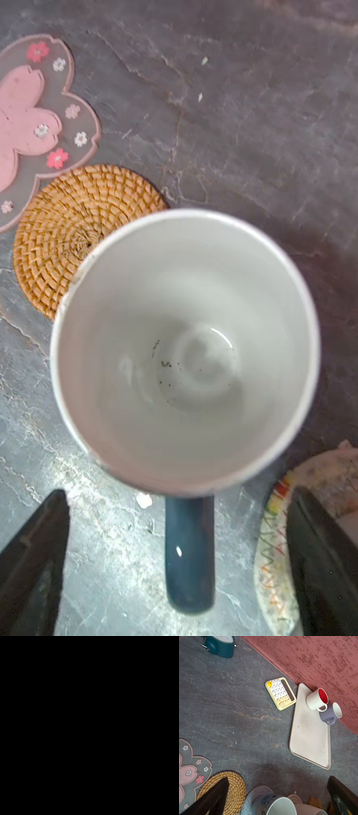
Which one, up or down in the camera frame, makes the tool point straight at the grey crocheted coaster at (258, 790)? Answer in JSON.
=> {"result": "down"}
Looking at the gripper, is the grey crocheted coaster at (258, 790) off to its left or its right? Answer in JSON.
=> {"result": "left"}
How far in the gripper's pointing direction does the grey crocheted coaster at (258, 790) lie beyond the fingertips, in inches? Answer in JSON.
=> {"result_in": 4.8}
